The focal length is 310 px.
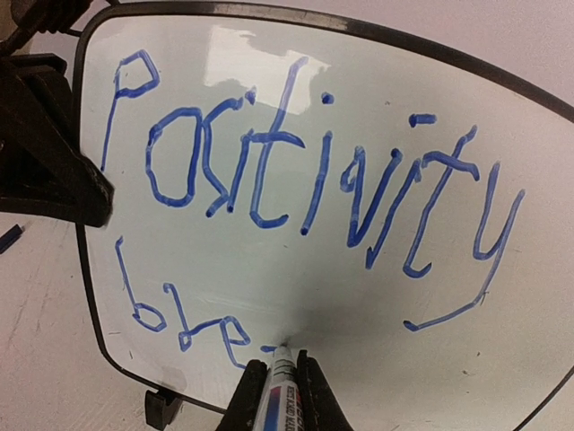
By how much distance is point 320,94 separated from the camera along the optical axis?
100 mm

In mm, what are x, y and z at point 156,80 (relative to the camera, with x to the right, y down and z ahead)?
(-48, -54, 107)

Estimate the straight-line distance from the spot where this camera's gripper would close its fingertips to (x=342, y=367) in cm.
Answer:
6.2

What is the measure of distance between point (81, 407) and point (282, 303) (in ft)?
0.612

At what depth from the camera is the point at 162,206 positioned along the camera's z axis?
127mm

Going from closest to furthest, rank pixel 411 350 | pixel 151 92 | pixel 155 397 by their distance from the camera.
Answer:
pixel 151 92 < pixel 411 350 < pixel 155 397

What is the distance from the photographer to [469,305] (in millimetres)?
119

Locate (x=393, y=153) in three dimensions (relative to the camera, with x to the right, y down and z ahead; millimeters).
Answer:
(40, -23, 102)

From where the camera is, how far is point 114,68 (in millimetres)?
107

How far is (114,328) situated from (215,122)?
14.2 centimetres

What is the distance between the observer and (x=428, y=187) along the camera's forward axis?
0.104 metres

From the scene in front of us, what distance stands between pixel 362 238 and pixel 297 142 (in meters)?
0.044

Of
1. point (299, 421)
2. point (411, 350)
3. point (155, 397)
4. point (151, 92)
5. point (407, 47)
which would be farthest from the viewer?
point (155, 397)

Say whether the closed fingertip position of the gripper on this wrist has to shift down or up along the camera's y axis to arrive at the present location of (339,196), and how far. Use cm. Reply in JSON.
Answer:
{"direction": "up", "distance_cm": 5.9}

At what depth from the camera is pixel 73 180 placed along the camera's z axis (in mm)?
116

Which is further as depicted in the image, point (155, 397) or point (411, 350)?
point (155, 397)

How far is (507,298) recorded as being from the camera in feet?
0.374

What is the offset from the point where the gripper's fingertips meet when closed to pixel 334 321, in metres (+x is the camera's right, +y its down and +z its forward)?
(0.022, -0.005, 0.039)

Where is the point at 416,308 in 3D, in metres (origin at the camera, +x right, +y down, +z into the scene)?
(0.060, 0.040, 0.123)

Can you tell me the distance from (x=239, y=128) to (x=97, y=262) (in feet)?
0.357

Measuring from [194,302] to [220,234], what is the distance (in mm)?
41

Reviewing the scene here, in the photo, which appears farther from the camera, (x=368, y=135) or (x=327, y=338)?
(x=327, y=338)

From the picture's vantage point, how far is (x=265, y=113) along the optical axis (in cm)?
10.5

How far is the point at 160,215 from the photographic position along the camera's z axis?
5.06 inches

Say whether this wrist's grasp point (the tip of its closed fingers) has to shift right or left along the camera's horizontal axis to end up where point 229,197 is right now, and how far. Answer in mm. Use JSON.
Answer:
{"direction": "left", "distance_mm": 22}

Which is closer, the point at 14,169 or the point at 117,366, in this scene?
the point at 14,169

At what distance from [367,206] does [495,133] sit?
2.26 inches
